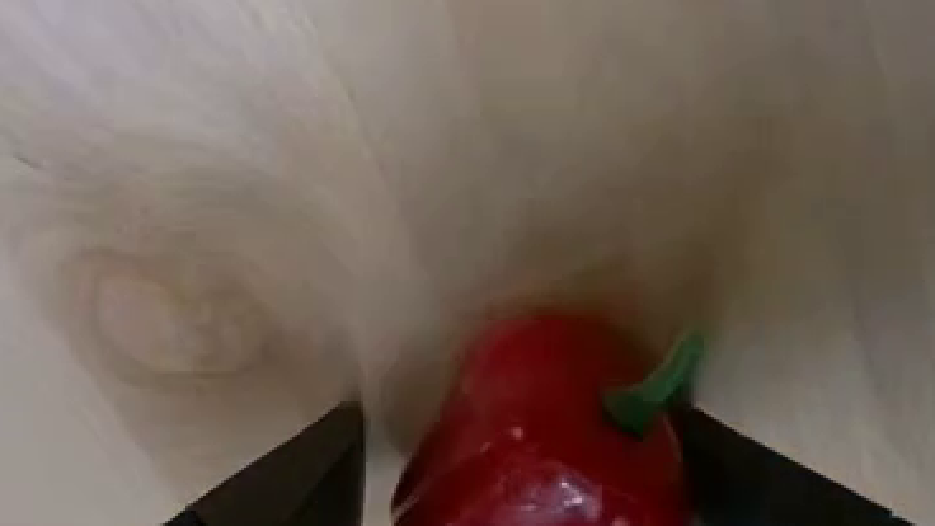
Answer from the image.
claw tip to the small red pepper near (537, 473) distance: 1.0 in.
